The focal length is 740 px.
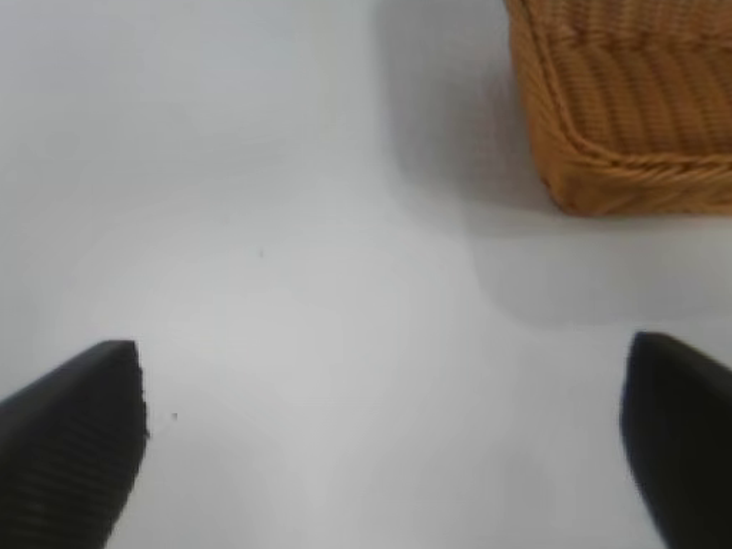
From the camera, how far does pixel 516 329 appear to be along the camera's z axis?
1.319 feet

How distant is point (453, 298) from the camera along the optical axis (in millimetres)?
407

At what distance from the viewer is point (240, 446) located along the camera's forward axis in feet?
1.18

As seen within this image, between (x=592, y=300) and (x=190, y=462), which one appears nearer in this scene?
(x=190, y=462)

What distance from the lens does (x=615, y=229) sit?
43.9cm

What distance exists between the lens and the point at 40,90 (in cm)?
44.7

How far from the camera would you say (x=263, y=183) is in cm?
43.1

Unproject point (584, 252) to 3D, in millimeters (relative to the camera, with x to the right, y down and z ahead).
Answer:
(128, -13, 430)

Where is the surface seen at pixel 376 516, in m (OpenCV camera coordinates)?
(0.005, 0.112, 0.351)

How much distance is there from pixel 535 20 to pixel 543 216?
4.46 inches

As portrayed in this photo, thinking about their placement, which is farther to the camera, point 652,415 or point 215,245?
point 215,245

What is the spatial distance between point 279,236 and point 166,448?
12.6 centimetres

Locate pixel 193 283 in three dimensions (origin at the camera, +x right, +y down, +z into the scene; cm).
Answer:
(-9.1, 0.5, 39.7)

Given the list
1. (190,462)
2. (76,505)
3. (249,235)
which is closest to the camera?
(76,505)

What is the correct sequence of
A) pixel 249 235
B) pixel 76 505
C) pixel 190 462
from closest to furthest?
1. pixel 76 505
2. pixel 190 462
3. pixel 249 235

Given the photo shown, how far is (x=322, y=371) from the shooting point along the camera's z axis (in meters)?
0.38

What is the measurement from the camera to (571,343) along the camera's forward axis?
402 millimetres

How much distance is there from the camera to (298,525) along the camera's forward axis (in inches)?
13.62

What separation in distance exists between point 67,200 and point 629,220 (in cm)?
32.5

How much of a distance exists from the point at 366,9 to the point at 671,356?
44.6 cm

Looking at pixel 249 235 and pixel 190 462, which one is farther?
pixel 249 235

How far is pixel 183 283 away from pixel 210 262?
0.02 meters

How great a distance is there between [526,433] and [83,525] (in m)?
0.30
